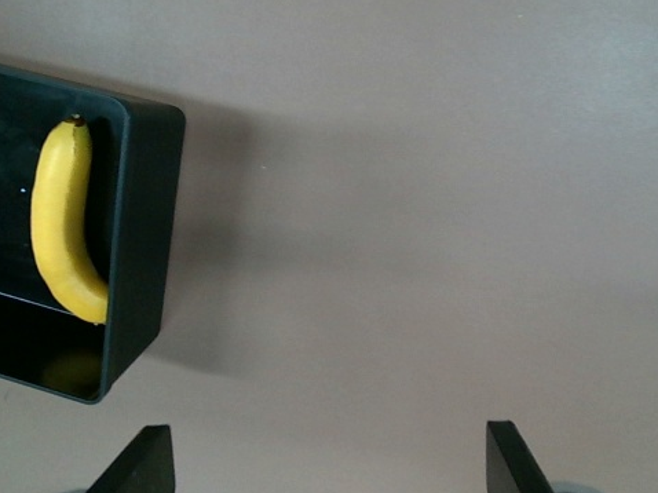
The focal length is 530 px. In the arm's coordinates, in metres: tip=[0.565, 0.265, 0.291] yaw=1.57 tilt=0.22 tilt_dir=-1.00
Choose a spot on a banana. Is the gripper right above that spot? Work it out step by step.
Banana: pixel (64, 263)
Where the gripper would land: (414, 229)
Error right in the image: about -0.298 m
Error up in the image: about -0.027 m
Image right, in the arm's axes = (cos(yaw), sin(yaw)) = (cos(1.57), sin(1.57)) = (0.001, 1.000)
Image up, in the arm's axes = (-sin(yaw), cos(yaw)) = (-1.000, 0.001)
Move = error right * image right + error up * image up = -0.298 * (0.001, 1.000) + (-0.027) * (-1.000, 0.001) = (0.027, -0.298) m
Goal = tip + move = (0.565, 0.265) + (0.027, -0.298) = (0.592, -0.033) m
Length of the move = sqrt(0.027^2 + (-0.298)^2) = 0.299 m
Lined up (within 0.02 m)? 0.299 >= 0.02, so no
